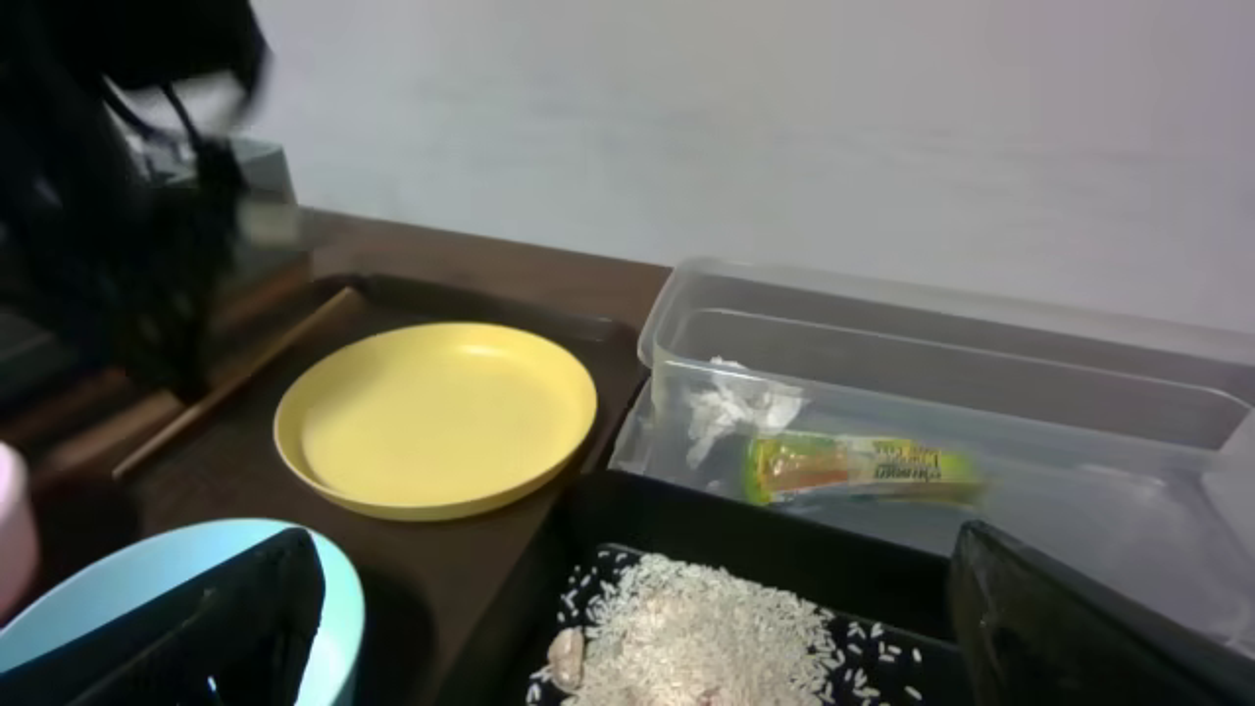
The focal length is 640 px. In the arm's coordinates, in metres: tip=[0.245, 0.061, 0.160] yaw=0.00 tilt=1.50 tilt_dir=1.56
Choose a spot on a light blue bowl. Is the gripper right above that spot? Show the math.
Light blue bowl: pixel (159, 561)
Spot straight below the gripper: below the image
Gap right in the image: about -0.175 m
Gap up in the image: about 0.108 m
Image right, in the arm's axes = (cos(yaw), sin(yaw)) = (cos(0.00), sin(0.00)) = (1.000, 0.000)
Image up, in the arm's axes = (-sin(yaw), cos(yaw)) = (0.000, 1.000)
Move = gap right * image right + gap up * image up = -0.175 * (1.000, 0.000) + 0.108 * (0.000, 1.000) = (-0.175, 0.108) m
Target = tip + move = (0.245, 0.061) + (-0.175, 0.108) = (0.070, 0.169) m
Length of the move = sqrt((-0.175)^2 + 0.108^2) = 0.206 m
Lined up (within 0.02 m)? 0.206 >= 0.02, so no
